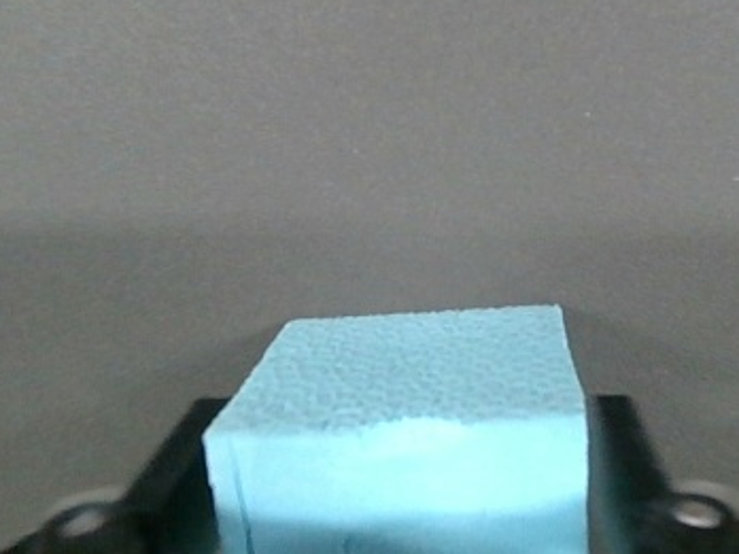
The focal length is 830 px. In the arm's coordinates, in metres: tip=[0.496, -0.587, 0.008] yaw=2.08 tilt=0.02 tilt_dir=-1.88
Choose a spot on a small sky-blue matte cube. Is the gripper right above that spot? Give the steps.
Small sky-blue matte cube: at (402, 489)
Where the gripper would land: (415, 466)
Offset right in the image ≈ 0.000 m
Offset up in the image ≈ 0.013 m, ignoring height (the point only appears below the landing spot because of the viewpoint)
Image right, in the arm's axes = (cos(yaw), sin(yaw)) = (cos(2.08), sin(2.08)) = (-0.487, 0.873)
Image up, in the arm's axes = (-sin(yaw), cos(yaw)) = (-0.873, -0.487)
Move = offset right · image right + offset up · image up = 0.000 · (-0.487, 0.873) + 0.013 · (-0.873, -0.487) = (-0.011, -0.006) m
New position = tip + move = (0.496, -0.587) + (-0.011, -0.006) = (0.485, -0.593) m
Length of the move = √((-0.011)² + (-0.006)²) = 0.013 m
Lined up (within 0.02 m)? 0.013 < 0.02, so yes
